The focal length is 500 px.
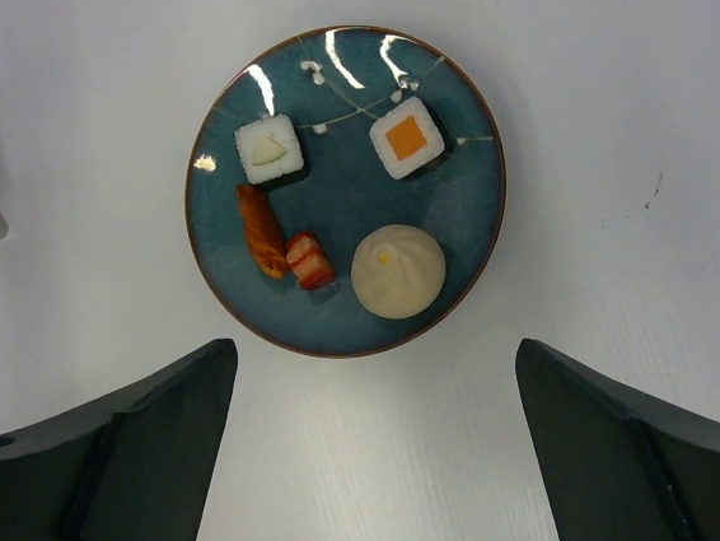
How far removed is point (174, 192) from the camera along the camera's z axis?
1.267 feet

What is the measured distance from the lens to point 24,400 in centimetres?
41.1

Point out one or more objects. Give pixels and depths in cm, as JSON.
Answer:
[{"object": "food", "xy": [400, 273], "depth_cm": 28.7}]

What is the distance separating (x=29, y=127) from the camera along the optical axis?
1.397 feet

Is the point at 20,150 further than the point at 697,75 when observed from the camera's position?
Yes

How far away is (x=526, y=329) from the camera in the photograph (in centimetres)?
31.3

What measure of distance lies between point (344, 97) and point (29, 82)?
282mm

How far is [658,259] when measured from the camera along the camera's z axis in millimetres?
295

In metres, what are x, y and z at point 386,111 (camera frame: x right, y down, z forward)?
(0.018, -0.106, 0.335)

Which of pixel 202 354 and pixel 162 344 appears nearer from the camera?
pixel 202 354

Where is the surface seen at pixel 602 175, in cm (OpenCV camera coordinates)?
(15.2, -6.0, 30.7)

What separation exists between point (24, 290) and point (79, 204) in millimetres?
87

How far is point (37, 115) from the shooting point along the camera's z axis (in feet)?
1.39

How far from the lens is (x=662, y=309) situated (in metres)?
0.29

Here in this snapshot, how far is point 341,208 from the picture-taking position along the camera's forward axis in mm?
342

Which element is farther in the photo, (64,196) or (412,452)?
(64,196)

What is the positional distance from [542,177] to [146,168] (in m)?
0.29

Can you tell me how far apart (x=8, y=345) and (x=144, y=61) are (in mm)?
258
